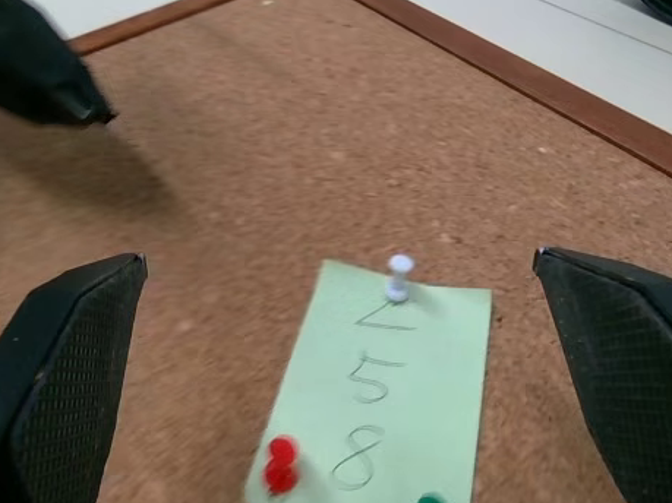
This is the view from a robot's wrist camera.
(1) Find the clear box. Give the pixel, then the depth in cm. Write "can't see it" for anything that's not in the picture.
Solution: can't see it
